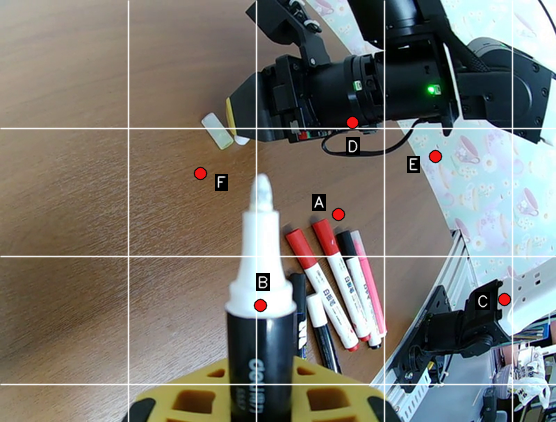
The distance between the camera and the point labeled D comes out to one hundred ninety-nine millimetres.
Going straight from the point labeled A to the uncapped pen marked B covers two hundred ninety-four millimetres.
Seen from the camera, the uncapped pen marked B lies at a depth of fifty-seven millimetres.
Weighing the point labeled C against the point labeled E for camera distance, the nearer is the point labeled C.
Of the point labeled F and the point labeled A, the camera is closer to the point labeled F.
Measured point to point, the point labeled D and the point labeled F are one hundred thirty-eight millimetres apart.
